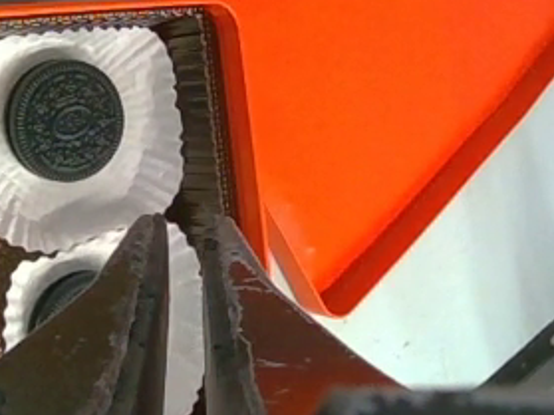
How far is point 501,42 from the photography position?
0.526 m

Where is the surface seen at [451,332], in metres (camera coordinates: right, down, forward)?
(0.098, 0.071, 0.509)

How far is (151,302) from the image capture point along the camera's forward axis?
4.11 inches

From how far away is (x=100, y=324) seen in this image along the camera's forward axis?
95mm

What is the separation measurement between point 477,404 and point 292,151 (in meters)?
0.379

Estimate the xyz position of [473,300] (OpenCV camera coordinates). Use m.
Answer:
(0.114, 0.054, 0.522)

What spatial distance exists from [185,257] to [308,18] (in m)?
0.142

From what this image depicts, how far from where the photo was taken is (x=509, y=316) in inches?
21.61

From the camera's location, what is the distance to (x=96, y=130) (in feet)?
1.054

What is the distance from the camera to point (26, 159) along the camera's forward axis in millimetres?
304

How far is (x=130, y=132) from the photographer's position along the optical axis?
1.102 feet

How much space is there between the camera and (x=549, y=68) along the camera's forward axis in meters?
0.546

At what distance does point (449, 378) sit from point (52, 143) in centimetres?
29.5

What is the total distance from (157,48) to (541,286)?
13.48 inches

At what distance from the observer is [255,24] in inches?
15.44

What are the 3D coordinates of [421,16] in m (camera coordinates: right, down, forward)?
(0.079, -0.106, 0.473)
